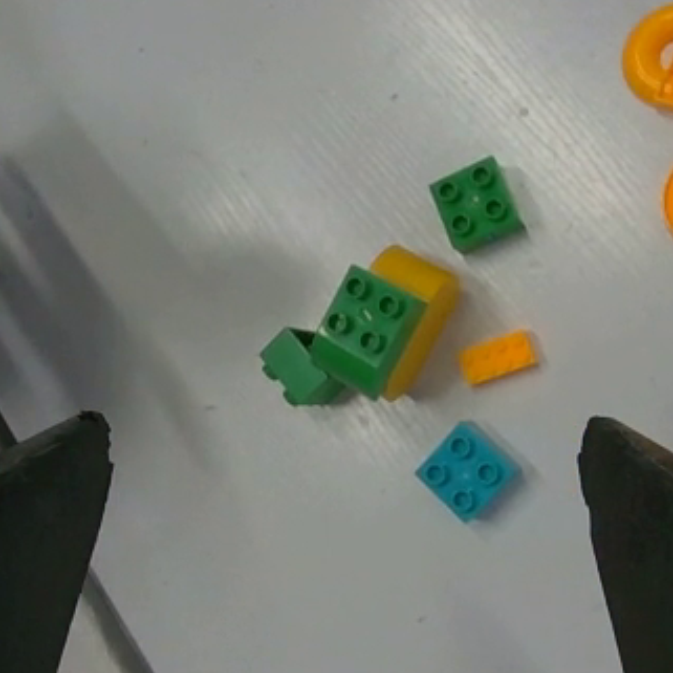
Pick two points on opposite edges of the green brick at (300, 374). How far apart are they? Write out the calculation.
Actual span ≈ 3.6 cm
Endpoints: (277, 336), (318, 404)
Span in pixels = √((318 - 277)² + (404 - 336)²) = 79 px
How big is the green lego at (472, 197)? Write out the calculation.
Actual span ≈ 3.4 cm
Endpoints: (461, 170), (491, 240)
Span in pixels = √((491 - 461)² + (240 - 170)²) = 76 px
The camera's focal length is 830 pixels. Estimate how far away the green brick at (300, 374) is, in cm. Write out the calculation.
Depth = focal length · actual span / span in pixels = 830 · 3.6 / 79 = 37.8 cm
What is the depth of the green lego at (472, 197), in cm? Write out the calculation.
Depth = focal length · actual span / span in pixels = 830 · 3.4 / 76 = 37.1 cm
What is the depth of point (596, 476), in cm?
14.0
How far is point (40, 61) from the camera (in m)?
0.475
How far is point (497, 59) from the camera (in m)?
0.382
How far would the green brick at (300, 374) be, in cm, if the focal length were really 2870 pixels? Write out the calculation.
Depth = focal length · actual span / span in pixels = 2870 · 3.6 / 79 = 130.8 cm
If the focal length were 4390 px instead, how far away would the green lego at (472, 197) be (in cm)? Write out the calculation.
Depth = focal length · actual span / span in pixels = 4390 · 3.4 / 76 = 196.4 cm
